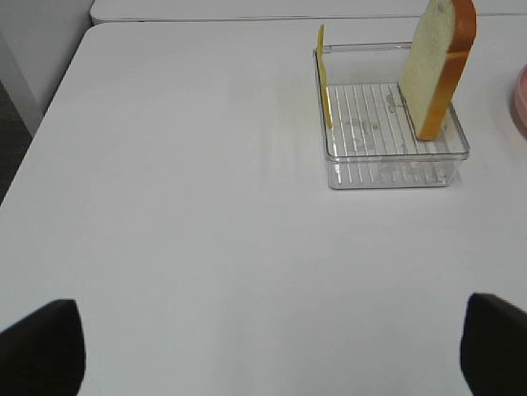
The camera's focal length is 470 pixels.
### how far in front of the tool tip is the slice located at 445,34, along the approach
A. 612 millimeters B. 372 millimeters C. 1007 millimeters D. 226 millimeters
B. 372 millimeters

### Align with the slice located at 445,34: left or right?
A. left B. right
B. right

